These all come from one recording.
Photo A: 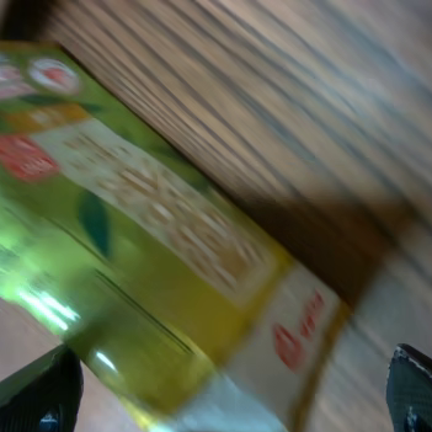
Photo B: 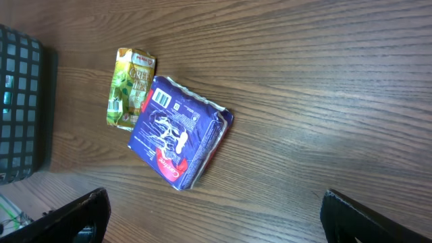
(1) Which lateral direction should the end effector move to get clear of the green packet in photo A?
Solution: right
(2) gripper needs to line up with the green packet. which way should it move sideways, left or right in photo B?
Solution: left
